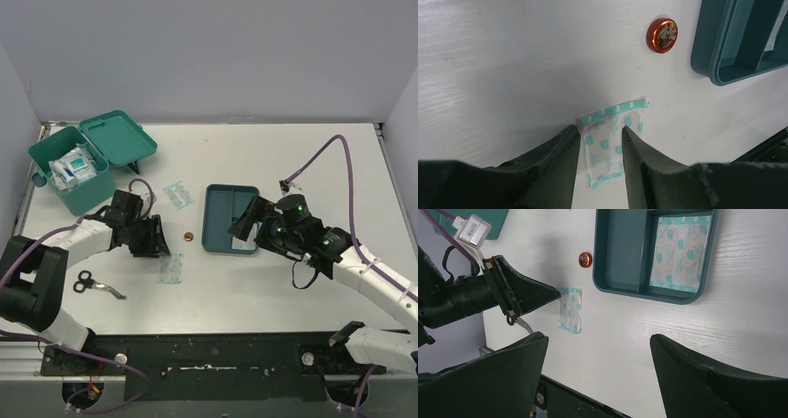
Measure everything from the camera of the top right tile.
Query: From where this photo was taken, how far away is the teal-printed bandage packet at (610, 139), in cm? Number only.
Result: 17.6
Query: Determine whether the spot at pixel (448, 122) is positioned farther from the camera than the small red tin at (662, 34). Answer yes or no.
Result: no
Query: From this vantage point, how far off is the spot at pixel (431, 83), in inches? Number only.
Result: 3.8
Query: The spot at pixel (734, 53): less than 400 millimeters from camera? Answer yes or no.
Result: yes
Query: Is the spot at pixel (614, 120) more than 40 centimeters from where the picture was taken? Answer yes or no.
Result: no
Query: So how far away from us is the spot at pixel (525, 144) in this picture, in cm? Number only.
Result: 13.7
